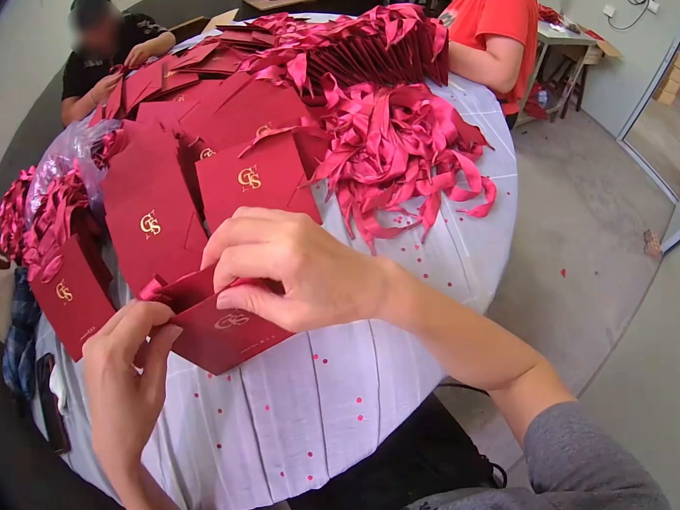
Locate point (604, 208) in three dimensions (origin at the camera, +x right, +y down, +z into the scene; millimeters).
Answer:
(1565, -278, 1291)

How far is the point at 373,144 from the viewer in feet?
1.238

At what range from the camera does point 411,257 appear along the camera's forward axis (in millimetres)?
351

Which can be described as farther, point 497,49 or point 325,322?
point 497,49

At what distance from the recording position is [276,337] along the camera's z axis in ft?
0.980

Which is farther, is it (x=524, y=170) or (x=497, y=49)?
(x=524, y=170)

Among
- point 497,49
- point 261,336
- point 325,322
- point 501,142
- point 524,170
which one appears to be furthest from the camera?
point 524,170

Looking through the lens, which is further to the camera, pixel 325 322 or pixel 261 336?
pixel 261 336

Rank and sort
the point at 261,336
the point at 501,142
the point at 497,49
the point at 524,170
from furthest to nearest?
the point at 524,170
the point at 497,49
the point at 501,142
the point at 261,336

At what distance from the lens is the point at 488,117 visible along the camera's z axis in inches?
18.91

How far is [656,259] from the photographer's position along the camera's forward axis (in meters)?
1.054

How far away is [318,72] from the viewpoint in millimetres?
443

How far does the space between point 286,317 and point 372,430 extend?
0.160 meters

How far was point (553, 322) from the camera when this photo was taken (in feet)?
3.407

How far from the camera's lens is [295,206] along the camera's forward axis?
37.5 cm

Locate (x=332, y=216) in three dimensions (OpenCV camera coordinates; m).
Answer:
(-0.010, -0.049, 0.386)

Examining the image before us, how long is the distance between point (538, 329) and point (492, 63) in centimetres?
104.8

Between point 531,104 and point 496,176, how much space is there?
1.721 meters

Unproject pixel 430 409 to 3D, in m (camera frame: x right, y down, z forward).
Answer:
(0.136, 0.256, 0.435)

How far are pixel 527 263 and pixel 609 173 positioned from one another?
1.162 m

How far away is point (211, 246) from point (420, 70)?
51.9cm

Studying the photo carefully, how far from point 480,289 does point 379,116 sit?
0.260 m

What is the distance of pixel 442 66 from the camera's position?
0.487 meters
